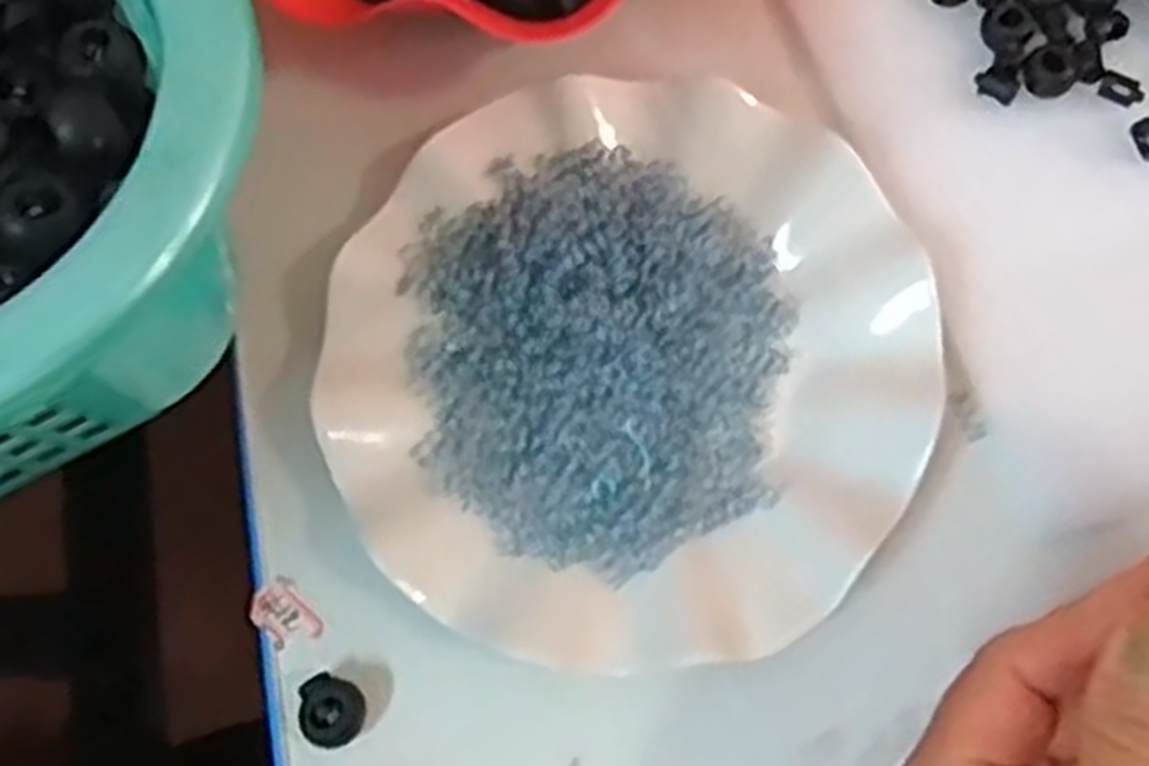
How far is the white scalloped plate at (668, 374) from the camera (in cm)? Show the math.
Opposite edges: (310, 386), (948, 386)
Actual size ≈ 19.1 cm
Size in pixels = 948 - 310 = 638 px
Focal length ≈ 1190 px
Depth = focal length * actual size / size in pixels = 1190 * 19.1 / 638 = 35.6 cm
